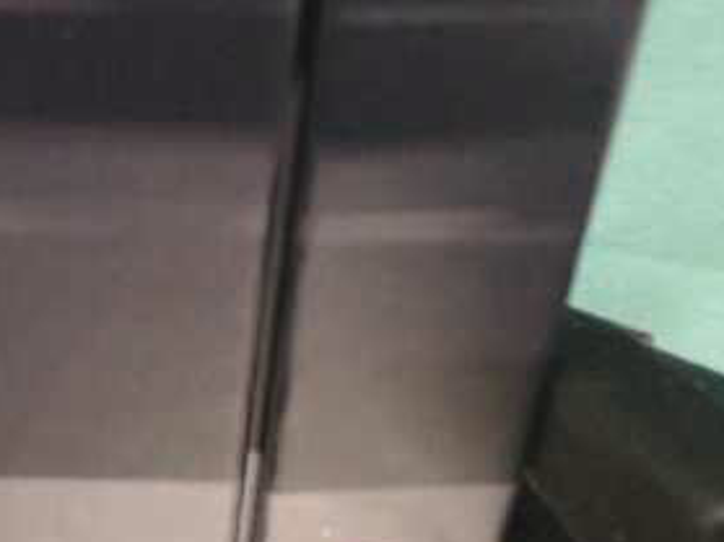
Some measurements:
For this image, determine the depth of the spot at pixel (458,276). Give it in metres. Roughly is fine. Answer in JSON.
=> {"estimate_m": 0.12}
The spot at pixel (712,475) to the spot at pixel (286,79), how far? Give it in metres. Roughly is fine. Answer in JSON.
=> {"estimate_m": 0.04}
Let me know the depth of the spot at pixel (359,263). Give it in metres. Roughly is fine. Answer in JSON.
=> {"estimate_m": 0.12}
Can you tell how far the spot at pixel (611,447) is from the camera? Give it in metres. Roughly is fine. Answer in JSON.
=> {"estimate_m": 0.11}
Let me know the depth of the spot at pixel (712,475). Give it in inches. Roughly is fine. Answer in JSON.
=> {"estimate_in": 4}
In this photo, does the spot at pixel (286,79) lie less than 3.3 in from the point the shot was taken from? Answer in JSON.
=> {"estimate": false}
